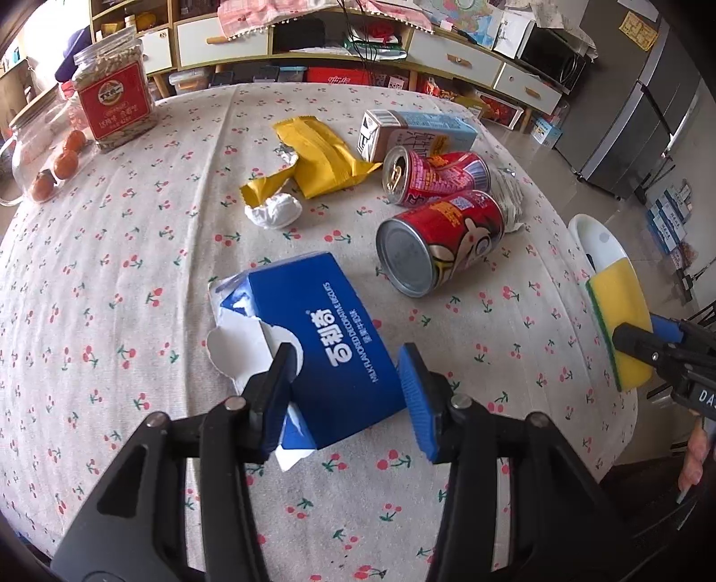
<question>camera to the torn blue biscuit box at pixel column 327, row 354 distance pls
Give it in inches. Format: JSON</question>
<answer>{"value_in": 4.4}</answer>
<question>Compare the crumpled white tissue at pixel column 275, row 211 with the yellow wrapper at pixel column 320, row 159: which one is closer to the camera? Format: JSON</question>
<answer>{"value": "crumpled white tissue"}</answer>
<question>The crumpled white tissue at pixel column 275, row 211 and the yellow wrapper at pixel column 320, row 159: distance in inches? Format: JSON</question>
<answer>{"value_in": 3.0}</answer>
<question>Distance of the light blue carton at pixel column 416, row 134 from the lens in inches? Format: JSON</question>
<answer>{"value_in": 8.6}</answer>
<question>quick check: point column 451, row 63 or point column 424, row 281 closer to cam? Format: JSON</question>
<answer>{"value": "point column 424, row 281"}</answer>
